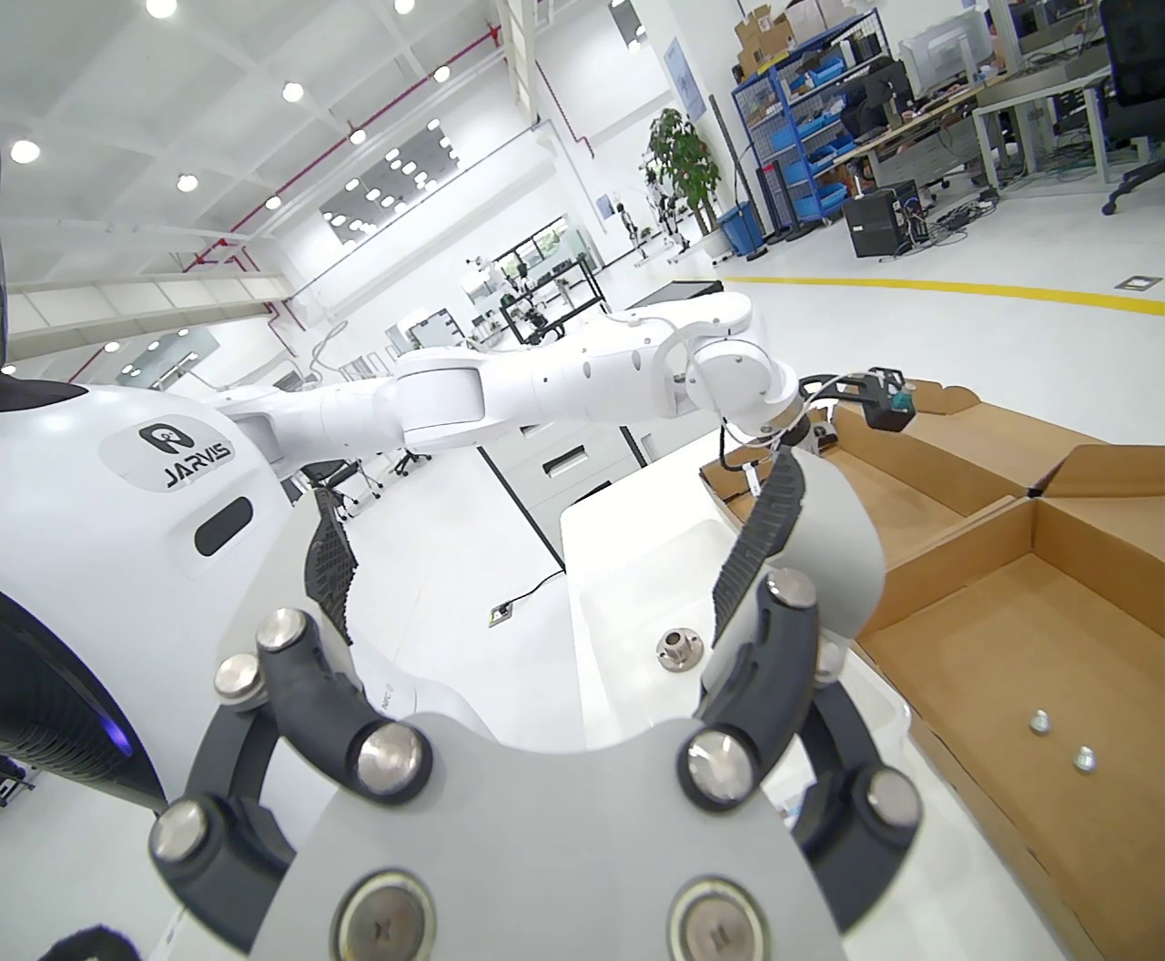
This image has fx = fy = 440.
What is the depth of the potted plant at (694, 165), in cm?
409.1
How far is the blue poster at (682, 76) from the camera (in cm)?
377.1
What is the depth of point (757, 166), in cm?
404.0
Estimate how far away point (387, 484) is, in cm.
515.2
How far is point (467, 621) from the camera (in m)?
2.082
